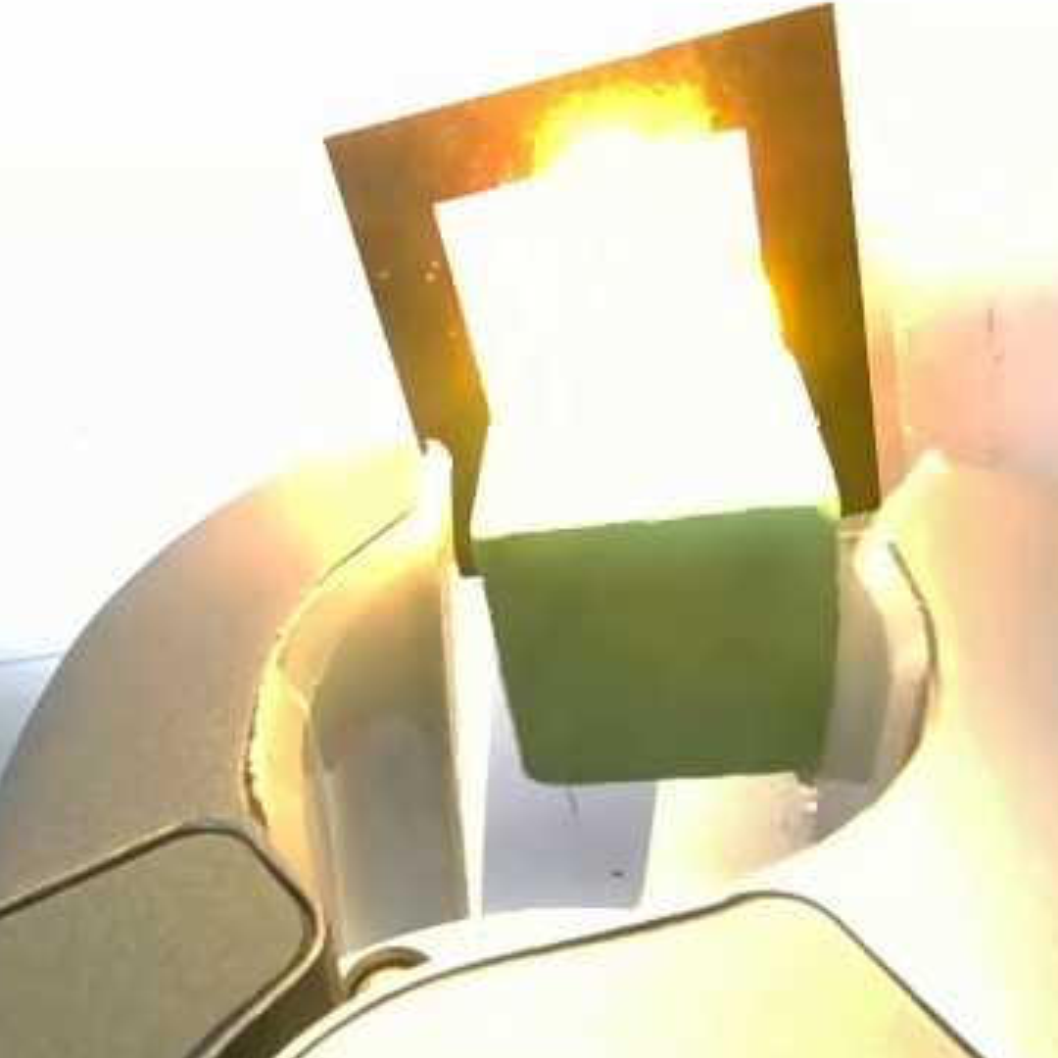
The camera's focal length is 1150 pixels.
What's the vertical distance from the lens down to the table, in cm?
23 centimetres
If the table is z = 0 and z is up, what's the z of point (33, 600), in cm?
0 centimetres
